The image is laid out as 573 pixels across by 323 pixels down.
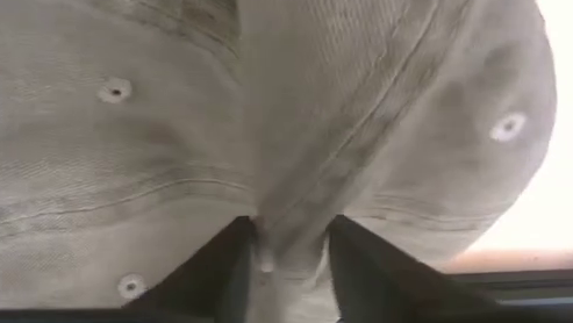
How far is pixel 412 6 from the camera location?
8.6 cm

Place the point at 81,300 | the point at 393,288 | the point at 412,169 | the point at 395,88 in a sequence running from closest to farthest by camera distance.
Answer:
the point at 393,288 < the point at 395,88 < the point at 412,169 < the point at 81,300

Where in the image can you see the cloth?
[288, 268]

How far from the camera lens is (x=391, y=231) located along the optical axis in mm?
129

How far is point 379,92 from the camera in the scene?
0.093 meters

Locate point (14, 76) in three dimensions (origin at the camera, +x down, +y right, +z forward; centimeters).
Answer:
(-2.5, -8.1, 10.5)

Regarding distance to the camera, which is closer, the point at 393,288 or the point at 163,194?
the point at 393,288

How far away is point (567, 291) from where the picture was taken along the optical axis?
250mm

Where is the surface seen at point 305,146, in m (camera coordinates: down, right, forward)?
(-0.004, 0.005, 0.097)

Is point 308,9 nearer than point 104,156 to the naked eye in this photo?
Yes

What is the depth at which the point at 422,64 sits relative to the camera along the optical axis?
93 millimetres

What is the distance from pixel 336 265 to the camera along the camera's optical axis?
3.89 inches

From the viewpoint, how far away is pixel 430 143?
4.53 inches

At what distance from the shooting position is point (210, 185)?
137 mm

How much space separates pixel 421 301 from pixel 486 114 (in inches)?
2.75

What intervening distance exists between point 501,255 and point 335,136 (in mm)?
196

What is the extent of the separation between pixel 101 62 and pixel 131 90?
0.012 m

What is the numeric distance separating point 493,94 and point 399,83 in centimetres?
3.4
